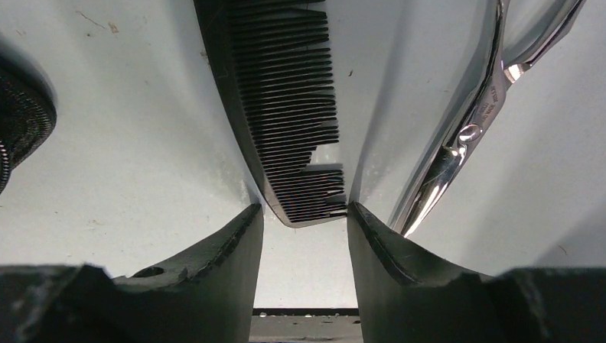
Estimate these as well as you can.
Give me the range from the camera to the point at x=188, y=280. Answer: In camera coordinates, the point at x=188, y=280 has a depth of 2.5 inches.
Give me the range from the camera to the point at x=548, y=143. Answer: In camera coordinates, the point at x=548, y=143 has a depth of 4.9 inches.
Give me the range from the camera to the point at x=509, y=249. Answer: In camera coordinates, the point at x=509, y=249 has a depth of 7.0 inches.
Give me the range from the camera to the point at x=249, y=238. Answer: In camera coordinates, the point at x=249, y=238 has a depth of 4.4 inches.
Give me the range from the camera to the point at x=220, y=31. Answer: In camera coordinates, the point at x=220, y=31 has a depth of 3.5 inches.
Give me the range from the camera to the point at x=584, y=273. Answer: In camera coordinates, the point at x=584, y=273 has a depth of 1.4 inches.
